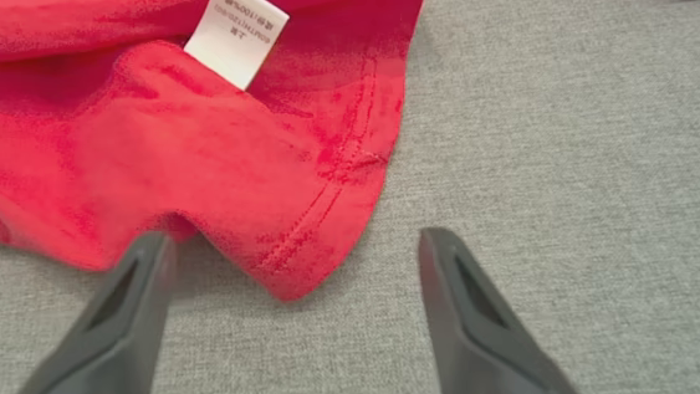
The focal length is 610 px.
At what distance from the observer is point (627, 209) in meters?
0.204

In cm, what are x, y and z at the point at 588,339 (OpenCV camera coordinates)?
(6.5, 4.0, 17.9)

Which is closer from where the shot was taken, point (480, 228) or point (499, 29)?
point (480, 228)

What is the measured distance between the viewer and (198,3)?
0.676ft

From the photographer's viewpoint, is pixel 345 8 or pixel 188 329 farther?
pixel 345 8

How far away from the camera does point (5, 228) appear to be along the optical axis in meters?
0.189

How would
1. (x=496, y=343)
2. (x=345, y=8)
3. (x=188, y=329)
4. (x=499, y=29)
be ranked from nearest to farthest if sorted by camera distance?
(x=496, y=343) → (x=188, y=329) → (x=345, y=8) → (x=499, y=29)

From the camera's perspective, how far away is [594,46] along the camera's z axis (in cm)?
25.3

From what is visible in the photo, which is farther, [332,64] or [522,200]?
[332,64]

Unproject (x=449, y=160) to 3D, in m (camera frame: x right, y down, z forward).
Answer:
(0.034, -0.012, 0.220)

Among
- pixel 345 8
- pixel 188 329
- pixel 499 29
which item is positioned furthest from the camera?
pixel 499 29

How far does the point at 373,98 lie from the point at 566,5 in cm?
10.2

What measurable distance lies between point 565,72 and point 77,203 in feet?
0.605

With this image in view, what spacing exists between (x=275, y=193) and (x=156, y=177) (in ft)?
0.119

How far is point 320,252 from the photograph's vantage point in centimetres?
18.4

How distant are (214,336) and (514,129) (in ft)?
0.415

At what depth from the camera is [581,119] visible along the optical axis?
0.749 ft

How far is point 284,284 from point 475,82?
116 mm

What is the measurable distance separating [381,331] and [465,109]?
0.312 feet

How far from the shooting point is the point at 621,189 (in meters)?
0.209

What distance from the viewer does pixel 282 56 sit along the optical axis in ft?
0.755

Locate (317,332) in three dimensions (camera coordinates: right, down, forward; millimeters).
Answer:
(-10, 40, 183)

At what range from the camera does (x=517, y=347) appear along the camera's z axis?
0.085m
